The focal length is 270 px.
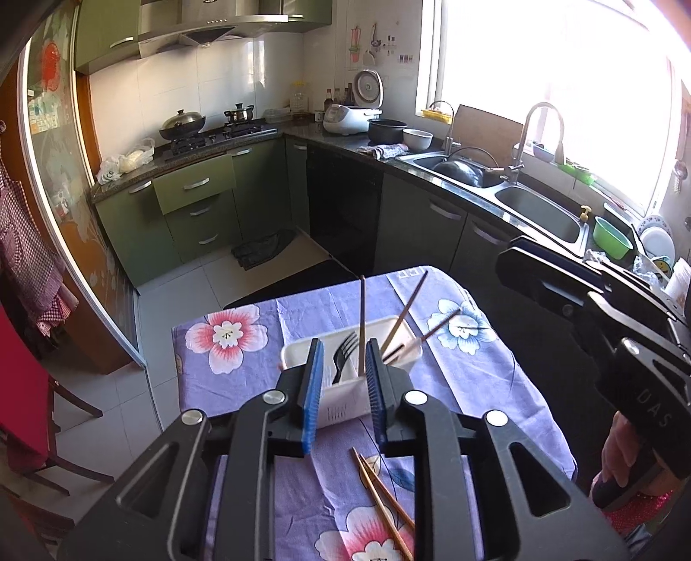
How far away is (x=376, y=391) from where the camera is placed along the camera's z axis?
8.7 centimetres

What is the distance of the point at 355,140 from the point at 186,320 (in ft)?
4.494

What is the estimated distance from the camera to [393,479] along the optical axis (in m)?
0.287

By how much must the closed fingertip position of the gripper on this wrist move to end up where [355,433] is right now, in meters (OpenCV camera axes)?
(0.018, 0.183, 0.210)

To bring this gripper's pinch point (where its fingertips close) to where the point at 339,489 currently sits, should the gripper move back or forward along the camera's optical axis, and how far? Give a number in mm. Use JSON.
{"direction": "forward", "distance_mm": 146}

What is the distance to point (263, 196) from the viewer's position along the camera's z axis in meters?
1.660

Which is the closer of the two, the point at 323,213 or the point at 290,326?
the point at 290,326

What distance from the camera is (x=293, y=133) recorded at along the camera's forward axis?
4.631 feet

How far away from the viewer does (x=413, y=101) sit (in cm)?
125.9

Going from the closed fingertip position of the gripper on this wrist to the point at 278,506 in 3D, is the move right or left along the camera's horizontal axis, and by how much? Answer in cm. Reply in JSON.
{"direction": "left", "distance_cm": 8.6}

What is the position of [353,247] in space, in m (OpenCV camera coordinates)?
(0.055, -0.190, 1.439)

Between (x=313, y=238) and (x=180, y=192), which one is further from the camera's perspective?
(x=313, y=238)

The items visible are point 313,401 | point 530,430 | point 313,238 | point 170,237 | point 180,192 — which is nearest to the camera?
point 313,401

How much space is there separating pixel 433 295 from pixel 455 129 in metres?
1.048

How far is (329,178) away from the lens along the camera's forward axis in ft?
4.291

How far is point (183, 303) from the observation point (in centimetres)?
143.3

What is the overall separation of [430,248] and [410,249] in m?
0.113

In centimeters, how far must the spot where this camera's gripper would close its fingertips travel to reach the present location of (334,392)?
14.2

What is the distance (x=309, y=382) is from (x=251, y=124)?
1.933m

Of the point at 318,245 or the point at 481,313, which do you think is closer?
the point at 481,313

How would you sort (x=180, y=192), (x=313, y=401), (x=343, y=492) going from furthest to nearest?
(x=180, y=192) > (x=343, y=492) > (x=313, y=401)

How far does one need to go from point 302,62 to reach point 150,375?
8.179 feet

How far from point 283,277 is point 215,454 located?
1.614m

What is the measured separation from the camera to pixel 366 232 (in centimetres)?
127.6

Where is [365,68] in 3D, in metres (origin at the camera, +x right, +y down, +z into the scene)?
(0.148, -1.434, 1.347)

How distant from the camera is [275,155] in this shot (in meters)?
1.523

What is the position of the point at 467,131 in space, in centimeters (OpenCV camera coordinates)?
(61.7, -75.1, 106.3)
